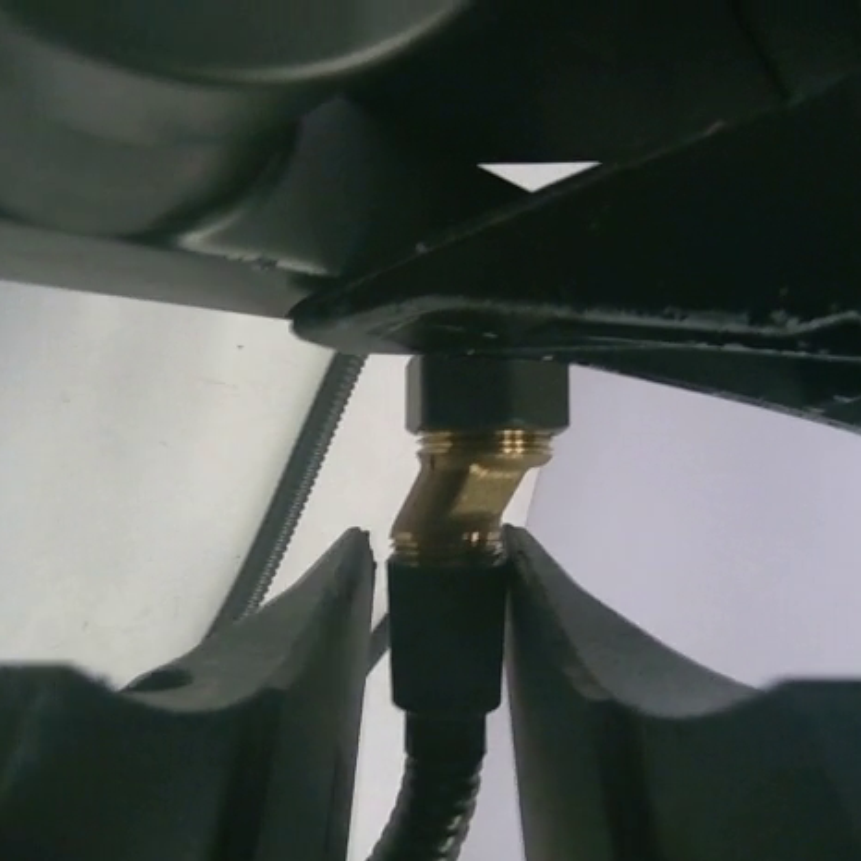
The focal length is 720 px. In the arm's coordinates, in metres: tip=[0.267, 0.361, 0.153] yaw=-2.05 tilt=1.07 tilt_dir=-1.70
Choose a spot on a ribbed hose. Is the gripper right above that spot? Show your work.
Ribbed hose: pixel (422, 841)
Spot straight below the gripper: (30, 385)
Gap right in the image ≈ -0.044 m (measured parallel to the ground, though from here the point appears right of the landing spot)
Gap up in the image ≈ -0.023 m
Image right, in the arm's axes = (cos(yaw), sin(yaw)) = (cos(-2.05), sin(-2.05)) = (-0.461, -0.887)
Image up, in the arm's axes = (-sin(yaw), cos(yaw)) = (0.887, -0.461)
Move = gap right × image right + gap up × image up = -0.044 × (-0.461, -0.887) + (-0.023) × (0.887, -0.461) = (0.000, 0.050) m
Target = tip + move = (0.267, 0.361) + (0.000, 0.050) = (0.267, 0.411) m
Distance to move = √(0.000² + 0.050²) = 0.050 m
Lined up (within 0.02 m)? 0.050 ≥ 0.02, so no
